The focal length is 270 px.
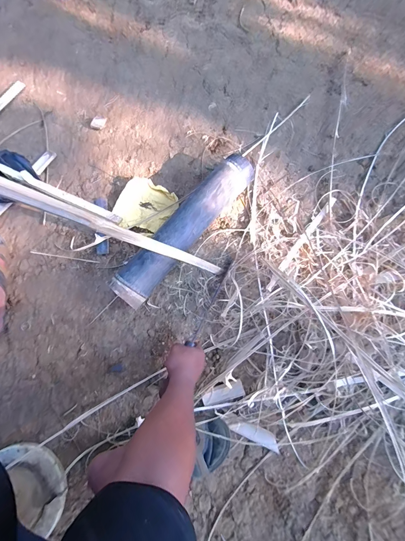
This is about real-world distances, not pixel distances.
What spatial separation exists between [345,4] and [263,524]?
1691 millimetres

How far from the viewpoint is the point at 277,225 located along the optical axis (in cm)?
74.1

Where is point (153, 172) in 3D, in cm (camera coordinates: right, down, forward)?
(-14.9, -29.5, 81.2)

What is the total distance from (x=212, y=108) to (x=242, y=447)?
37.70 inches

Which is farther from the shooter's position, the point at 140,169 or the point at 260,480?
the point at 140,169

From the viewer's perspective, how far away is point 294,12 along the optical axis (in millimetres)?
1028

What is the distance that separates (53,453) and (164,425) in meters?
0.390

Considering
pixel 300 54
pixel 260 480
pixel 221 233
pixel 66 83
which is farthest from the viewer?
pixel 300 54

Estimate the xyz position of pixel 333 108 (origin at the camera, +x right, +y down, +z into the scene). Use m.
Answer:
(0.425, -0.527, 0.874)

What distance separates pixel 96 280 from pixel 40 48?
86.6 centimetres

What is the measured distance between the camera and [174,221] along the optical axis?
25.89 inches

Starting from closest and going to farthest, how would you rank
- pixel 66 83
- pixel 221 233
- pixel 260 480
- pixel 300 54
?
pixel 260 480 → pixel 221 233 → pixel 66 83 → pixel 300 54

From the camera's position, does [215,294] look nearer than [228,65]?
Yes

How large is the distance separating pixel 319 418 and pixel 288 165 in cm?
67.6

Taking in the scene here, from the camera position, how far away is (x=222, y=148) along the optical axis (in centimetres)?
82.2

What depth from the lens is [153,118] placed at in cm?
85.3

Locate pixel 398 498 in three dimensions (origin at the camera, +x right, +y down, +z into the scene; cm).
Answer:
(40.8, 47.5, 56.1)

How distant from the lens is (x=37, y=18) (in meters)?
0.971

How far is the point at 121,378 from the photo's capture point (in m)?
0.647

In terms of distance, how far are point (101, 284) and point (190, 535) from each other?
0.565 metres

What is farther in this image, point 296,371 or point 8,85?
point 8,85

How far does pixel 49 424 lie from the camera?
612 millimetres

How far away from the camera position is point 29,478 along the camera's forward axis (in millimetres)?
542
